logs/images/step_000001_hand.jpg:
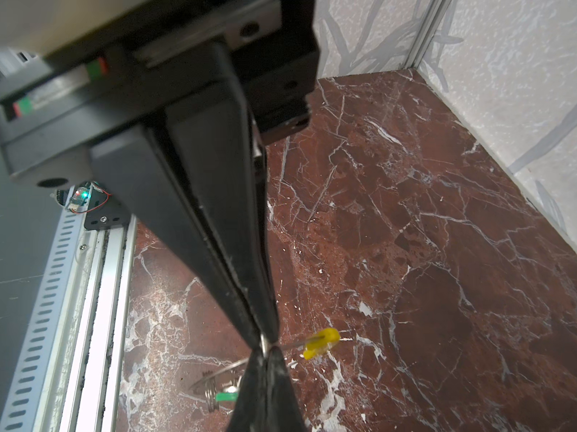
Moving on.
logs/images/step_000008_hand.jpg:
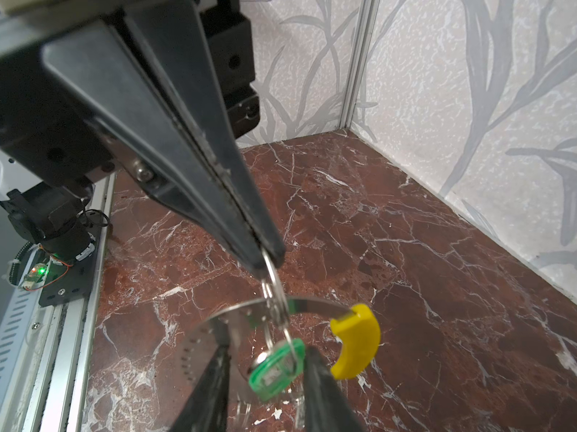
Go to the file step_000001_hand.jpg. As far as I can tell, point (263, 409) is 0.065 meters from the camera.
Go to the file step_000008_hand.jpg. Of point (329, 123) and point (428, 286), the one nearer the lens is point (428, 286).
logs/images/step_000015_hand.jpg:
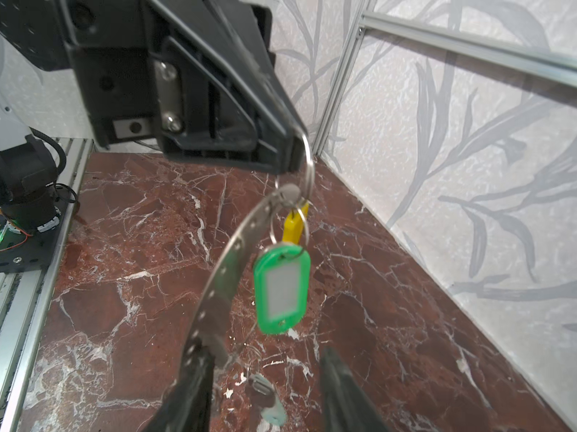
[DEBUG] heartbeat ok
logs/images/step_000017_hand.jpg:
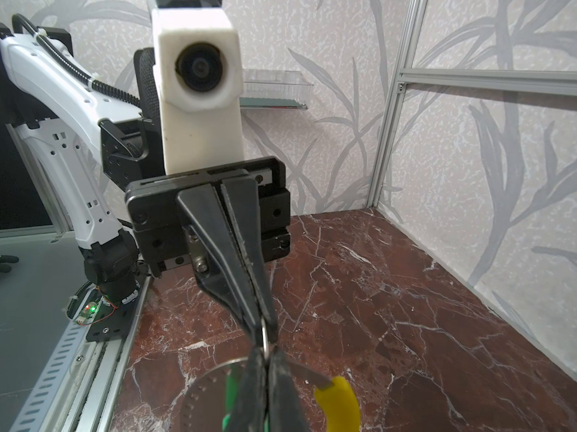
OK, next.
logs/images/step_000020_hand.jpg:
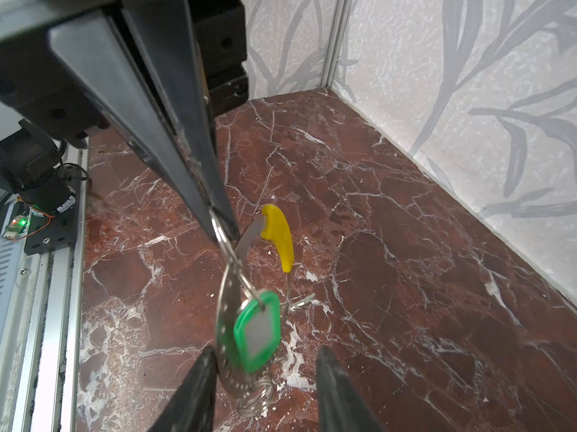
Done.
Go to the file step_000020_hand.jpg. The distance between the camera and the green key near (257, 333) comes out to 0.095 meters.
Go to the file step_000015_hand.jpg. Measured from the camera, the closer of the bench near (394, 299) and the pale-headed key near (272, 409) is the pale-headed key.
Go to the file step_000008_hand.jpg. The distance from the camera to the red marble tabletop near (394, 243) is 0.489 meters.
